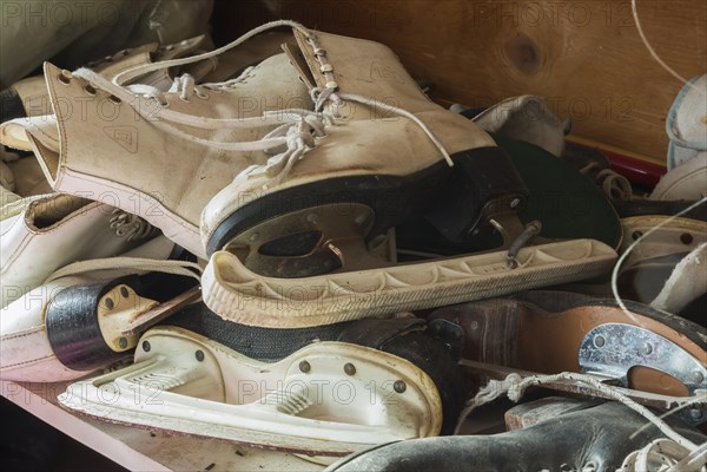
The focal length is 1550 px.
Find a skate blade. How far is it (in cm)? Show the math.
Pixel: (392, 286)
Endpoints: (205, 300), (615, 257)
Size in the image = sqrt((615 - 205)**2 + (300 - 257)**2) = 412 px
Actual size ~ 28.0 cm
Distance = focal length * actual size / size in the image = 1550 * 28.0 / 412 = 105.3 cm
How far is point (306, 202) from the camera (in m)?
1.051
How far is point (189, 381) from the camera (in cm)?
112.8
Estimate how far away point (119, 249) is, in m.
1.238
